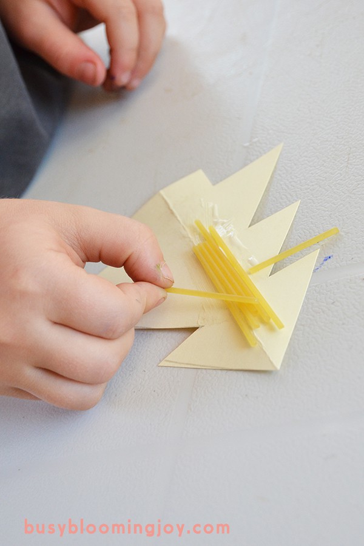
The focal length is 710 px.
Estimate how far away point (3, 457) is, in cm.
32.2
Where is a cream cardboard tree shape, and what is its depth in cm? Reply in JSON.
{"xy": [191, 275], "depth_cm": 34.1}
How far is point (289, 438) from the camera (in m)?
0.29
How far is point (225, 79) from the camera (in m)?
0.42
